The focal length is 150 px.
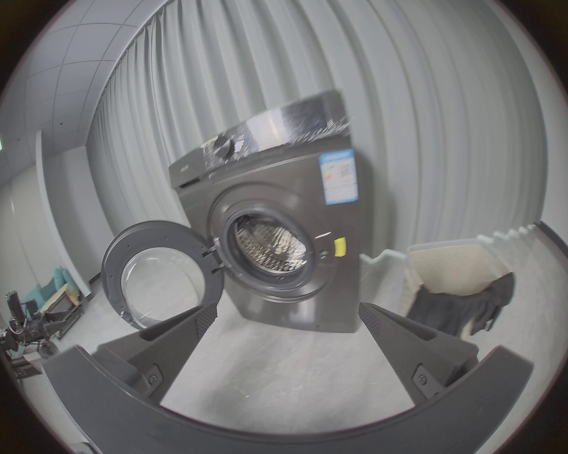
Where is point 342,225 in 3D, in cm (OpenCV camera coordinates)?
(14.0, -0.3, 35.8)

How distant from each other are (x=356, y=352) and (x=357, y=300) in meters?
0.272

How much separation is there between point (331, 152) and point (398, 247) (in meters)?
0.931

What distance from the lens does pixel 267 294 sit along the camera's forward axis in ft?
1.888

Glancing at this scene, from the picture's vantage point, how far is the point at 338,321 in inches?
20.71

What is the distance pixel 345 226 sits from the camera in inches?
14.03

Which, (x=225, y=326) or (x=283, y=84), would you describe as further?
(x=225, y=326)

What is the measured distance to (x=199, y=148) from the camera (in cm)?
38.4

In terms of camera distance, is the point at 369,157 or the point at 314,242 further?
the point at 369,157

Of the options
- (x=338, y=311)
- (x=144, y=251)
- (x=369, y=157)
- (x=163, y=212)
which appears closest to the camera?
(x=144, y=251)

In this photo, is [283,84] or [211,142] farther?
[283,84]

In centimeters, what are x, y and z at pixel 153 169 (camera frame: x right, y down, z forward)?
(-124.1, -54.1, 113.4)

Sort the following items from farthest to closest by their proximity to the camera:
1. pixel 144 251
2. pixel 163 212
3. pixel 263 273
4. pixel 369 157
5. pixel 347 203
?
1. pixel 163 212
2. pixel 369 157
3. pixel 263 273
4. pixel 144 251
5. pixel 347 203

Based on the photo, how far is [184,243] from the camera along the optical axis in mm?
454

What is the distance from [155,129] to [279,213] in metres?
1.453

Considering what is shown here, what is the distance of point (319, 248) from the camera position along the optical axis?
41.2 centimetres

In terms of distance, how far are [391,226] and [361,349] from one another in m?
0.735

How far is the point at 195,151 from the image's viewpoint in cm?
39.2

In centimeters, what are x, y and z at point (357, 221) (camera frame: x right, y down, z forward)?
(17.2, -1.3, 34.0)

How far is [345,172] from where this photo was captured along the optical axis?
0.990 feet

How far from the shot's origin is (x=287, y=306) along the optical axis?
0.570 m

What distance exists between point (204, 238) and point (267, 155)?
1.206 ft

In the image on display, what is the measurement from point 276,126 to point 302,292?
498 mm
